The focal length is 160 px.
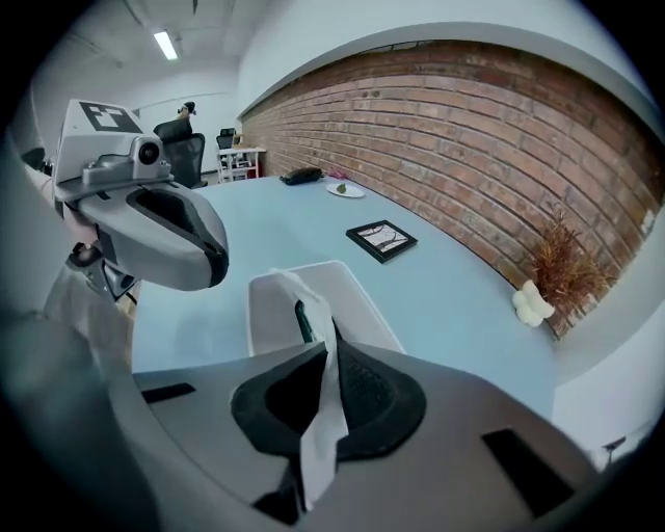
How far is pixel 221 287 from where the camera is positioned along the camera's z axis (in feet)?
0.706

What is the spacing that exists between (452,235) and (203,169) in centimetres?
488.9

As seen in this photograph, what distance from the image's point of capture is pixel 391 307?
0.771ft

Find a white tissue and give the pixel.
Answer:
(317, 311)

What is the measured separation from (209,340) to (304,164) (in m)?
1.297

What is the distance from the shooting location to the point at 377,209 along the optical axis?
51.4cm

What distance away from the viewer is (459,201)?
1.360 ft

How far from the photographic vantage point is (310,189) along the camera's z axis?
1.862ft

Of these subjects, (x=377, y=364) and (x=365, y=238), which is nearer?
(x=377, y=364)

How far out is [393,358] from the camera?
0.262ft

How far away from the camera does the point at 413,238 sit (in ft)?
1.248

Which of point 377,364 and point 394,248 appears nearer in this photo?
point 377,364

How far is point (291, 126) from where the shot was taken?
1.081 meters

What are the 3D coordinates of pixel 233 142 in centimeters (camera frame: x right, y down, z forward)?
(-162.3, -196.5, 187.8)

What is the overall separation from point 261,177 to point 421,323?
8.534 feet

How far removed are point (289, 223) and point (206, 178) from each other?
4.376 metres

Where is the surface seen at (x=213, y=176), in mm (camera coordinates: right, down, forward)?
(-2954, -2178, 2969)
